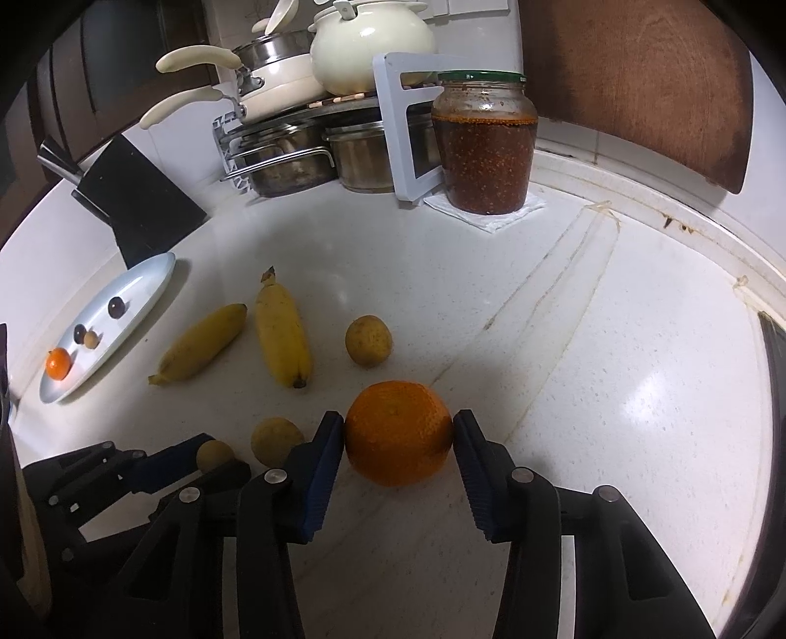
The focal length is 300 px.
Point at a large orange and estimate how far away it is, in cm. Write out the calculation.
Location: (398, 433)
Opposite edges: (345, 433), (451, 433)
Size in pixels = 451 - 345 = 106 px
True size ≈ 4.1 cm
Depth = focal length × true size / size in pixels = 300 × 4.1 / 106 = 11.6 cm
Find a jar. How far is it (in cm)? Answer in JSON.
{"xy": [484, 147], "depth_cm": 21.7}
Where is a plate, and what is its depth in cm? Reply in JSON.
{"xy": [141, 283], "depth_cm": 31.1}
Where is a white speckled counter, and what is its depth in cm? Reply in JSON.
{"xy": [565, 392], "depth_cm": 14.3}
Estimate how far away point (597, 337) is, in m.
0.16
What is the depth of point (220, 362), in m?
0.19
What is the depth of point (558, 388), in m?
0.15
